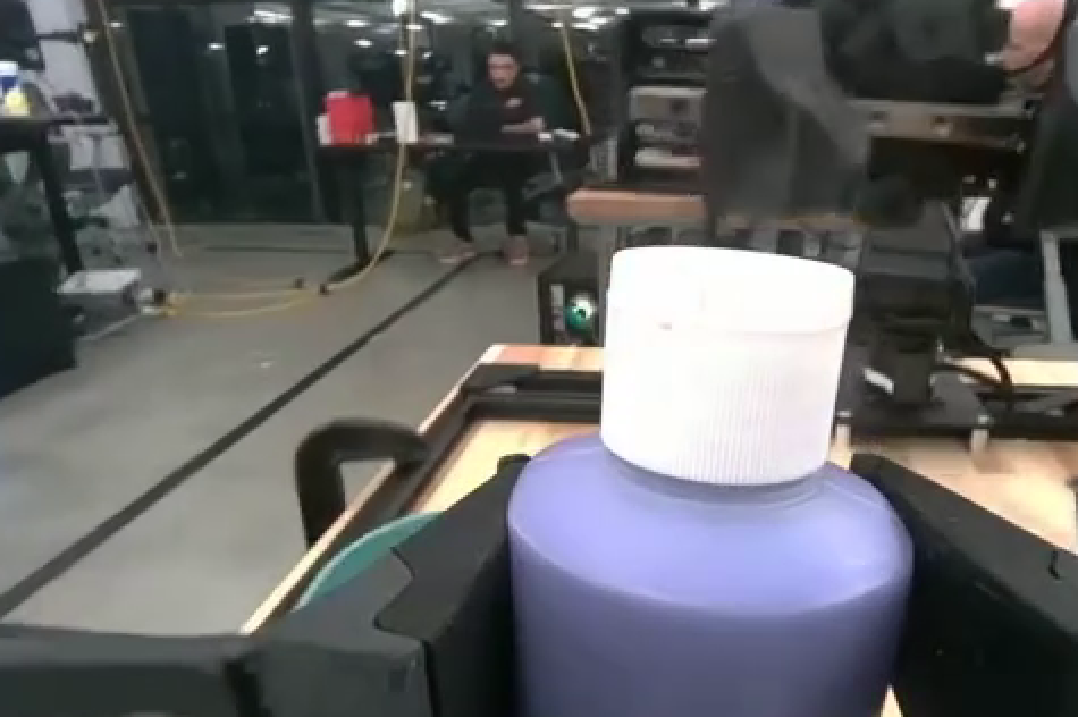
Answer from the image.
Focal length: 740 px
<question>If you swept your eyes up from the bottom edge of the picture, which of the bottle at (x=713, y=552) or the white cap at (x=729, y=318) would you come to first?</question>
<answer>the bottle</answer>
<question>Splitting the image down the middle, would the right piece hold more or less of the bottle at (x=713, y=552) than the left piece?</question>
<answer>more</answer>
